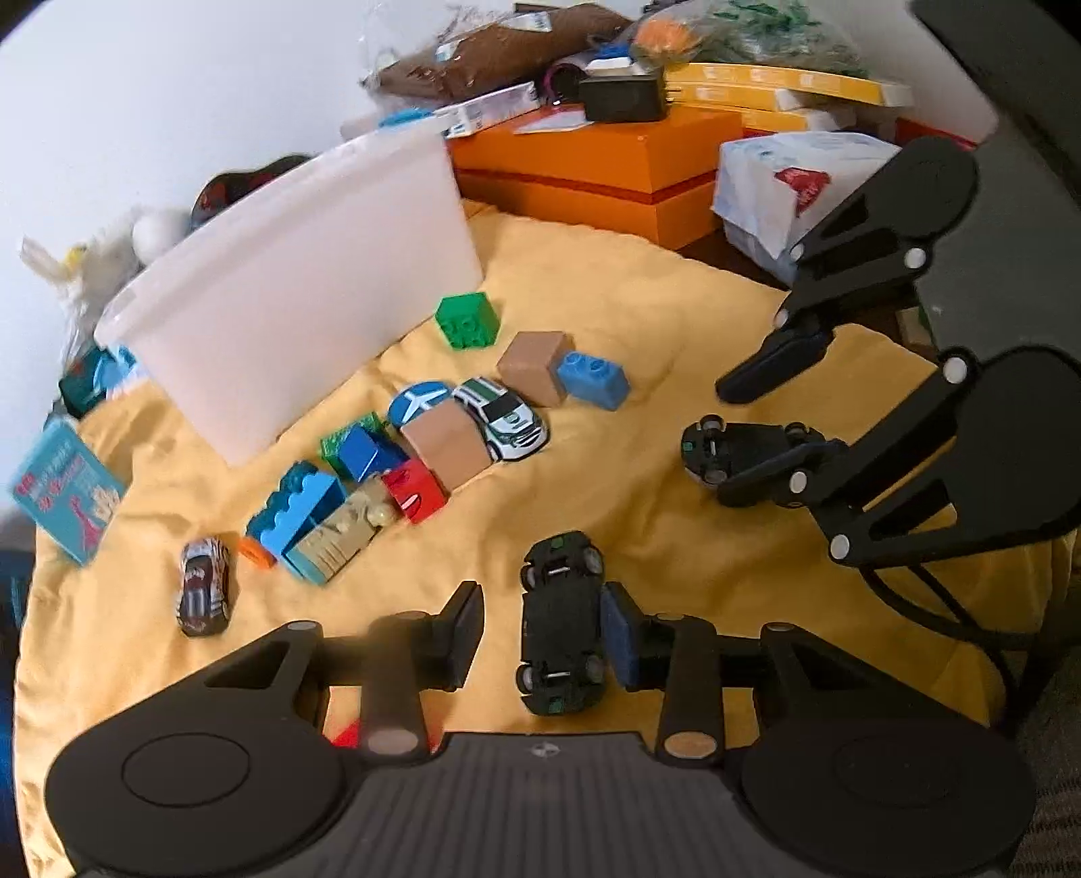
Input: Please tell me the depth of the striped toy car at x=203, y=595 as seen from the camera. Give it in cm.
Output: Roughly 20.5 centimeters
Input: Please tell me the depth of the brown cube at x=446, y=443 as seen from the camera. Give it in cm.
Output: Roughly 21.5 centimeters
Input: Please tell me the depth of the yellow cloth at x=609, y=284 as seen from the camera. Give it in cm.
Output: Roughly 30.3 centimeters
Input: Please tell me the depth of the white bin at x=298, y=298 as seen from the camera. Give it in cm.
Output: Roughly 26.3 centimeters
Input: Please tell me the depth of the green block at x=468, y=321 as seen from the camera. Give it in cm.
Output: Roughly 28.5 centimeters
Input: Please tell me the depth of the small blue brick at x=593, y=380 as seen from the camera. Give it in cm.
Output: Roughly 22.5 centimeters
